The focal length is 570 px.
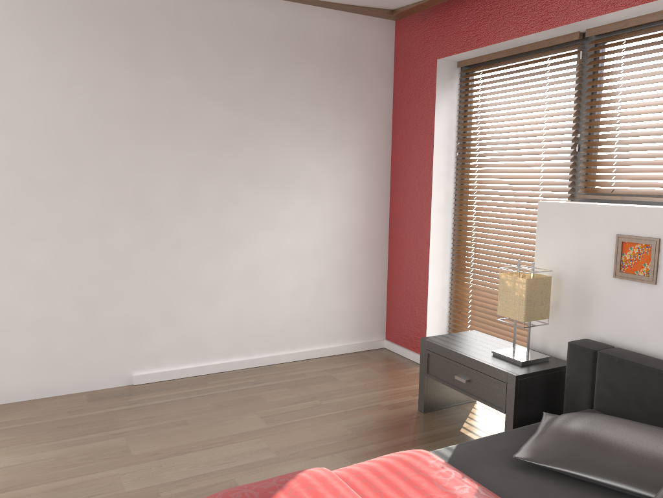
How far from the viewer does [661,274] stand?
2457mm

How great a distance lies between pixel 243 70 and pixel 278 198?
0.86m

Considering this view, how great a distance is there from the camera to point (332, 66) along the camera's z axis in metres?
4.01

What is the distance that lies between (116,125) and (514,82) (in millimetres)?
2423

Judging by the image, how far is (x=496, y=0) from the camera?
3347 millimetres

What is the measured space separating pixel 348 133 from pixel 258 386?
1.87 m

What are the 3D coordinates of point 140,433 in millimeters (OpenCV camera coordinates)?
(-969, 933, 2907)

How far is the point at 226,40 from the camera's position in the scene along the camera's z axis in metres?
3.63

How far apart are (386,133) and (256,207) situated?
1172 mm

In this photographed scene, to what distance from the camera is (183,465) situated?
259 cm

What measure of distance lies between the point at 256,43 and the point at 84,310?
6.51 feet

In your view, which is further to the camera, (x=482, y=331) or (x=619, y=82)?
(x=482, y=331)

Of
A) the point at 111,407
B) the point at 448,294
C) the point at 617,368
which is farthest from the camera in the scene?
the point at 448,294

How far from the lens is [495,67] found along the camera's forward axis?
3.67 metres

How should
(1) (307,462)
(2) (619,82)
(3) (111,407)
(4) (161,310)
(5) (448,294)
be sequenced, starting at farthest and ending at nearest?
(5) (448,294), (4) (161,310), (3) (111,407), (2) (619,82), (1) (307,462)

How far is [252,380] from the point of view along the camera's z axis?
3.70 m

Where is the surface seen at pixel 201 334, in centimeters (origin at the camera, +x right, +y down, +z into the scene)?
(-86, 56, 377)

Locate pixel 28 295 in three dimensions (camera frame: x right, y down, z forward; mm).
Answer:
(-1716, 262, 3247)

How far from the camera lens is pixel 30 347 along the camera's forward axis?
3.28 meters

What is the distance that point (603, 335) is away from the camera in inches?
107

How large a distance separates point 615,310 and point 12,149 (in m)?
3.19

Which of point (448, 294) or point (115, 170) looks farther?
point (448, 294)
